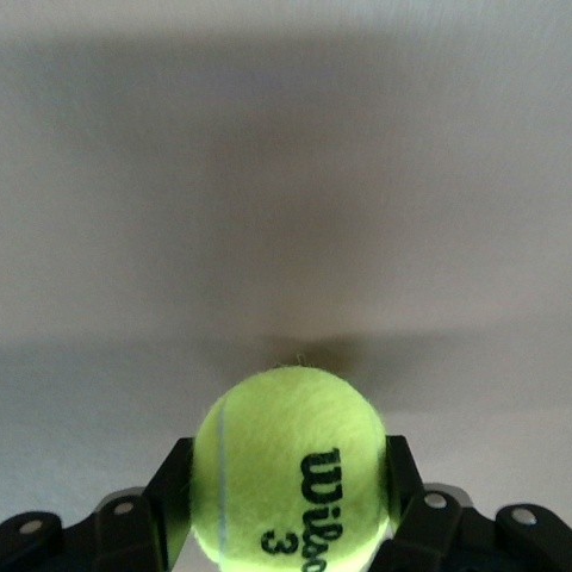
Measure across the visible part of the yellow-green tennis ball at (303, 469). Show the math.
Real span ≈ 5.5 cm
Endpoints: (192, 469), (384, 469)
Span in pixels = 384 − 192 = 192 px
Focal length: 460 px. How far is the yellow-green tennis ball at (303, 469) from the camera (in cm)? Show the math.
Depth = focal length × real span ÷ span in pixels = 460 × 5.5 ÷ 192 = 13.2 cm
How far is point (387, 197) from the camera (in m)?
0.15
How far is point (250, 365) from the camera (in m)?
0.18
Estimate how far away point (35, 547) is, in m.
0.10
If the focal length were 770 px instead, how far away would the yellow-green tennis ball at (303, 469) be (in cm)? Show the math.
Depth = focal length × real span ÷ span in pixels = 770 × 5.5 ÷ 192 = 22.1 cm
